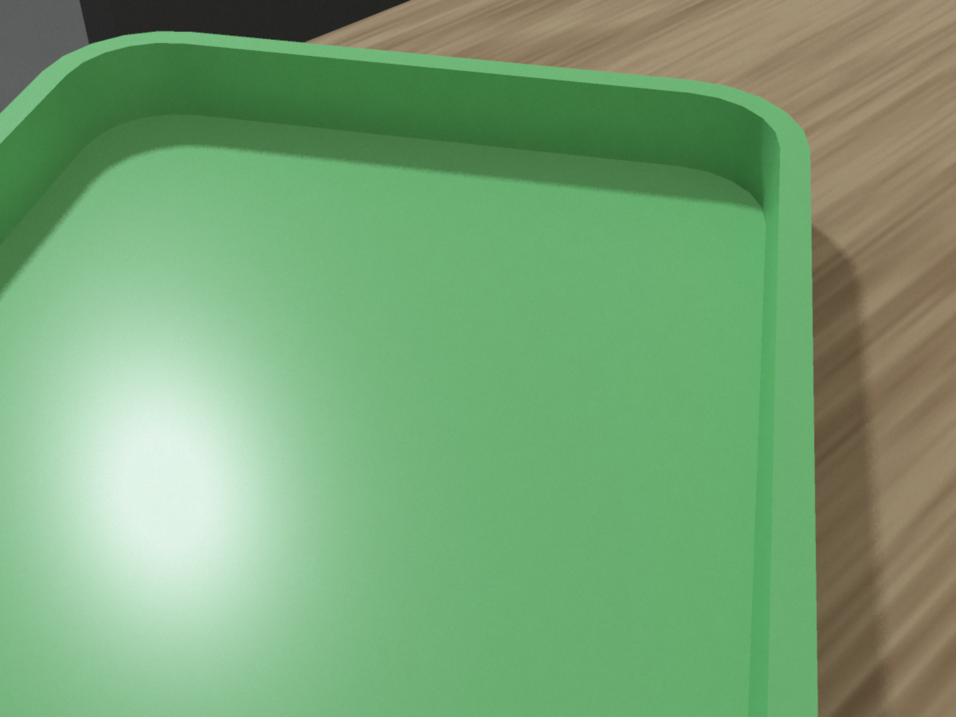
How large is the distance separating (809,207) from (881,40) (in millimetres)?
163

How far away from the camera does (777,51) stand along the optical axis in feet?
1.400

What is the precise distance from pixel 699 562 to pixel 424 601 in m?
0.056

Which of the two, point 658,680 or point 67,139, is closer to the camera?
point 658,680

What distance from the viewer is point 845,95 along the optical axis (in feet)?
1.320

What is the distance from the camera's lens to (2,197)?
0.329 meters

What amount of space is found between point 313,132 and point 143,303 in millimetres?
93

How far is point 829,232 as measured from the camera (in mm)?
343

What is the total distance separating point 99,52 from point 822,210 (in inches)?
8.57

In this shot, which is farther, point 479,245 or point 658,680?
point 479,245

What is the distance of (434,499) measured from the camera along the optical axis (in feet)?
0.855

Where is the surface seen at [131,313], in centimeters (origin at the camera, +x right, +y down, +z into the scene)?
(-8.7, -1.1, 30.9)

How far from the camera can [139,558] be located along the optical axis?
24.8cm

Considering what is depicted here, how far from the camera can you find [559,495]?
0.262 metres

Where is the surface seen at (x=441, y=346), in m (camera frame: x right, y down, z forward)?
(-0.009, -0.003, 0.299)

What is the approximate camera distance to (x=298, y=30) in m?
2.022

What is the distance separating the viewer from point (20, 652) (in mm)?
231

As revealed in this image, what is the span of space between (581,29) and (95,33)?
1.564m

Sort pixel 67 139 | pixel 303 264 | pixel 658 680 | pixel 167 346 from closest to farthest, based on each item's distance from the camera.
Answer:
1. pixel 658 680
2. pixel 167 346
3. pixel 303 264
4. pixel 67 139

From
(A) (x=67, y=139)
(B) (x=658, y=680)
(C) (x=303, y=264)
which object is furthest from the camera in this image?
(A) (x=67, y=139)

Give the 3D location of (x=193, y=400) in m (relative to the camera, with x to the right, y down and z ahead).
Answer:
(-0.066, 0.010, 0.284)

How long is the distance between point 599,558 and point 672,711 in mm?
37

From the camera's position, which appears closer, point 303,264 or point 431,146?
point 303,264
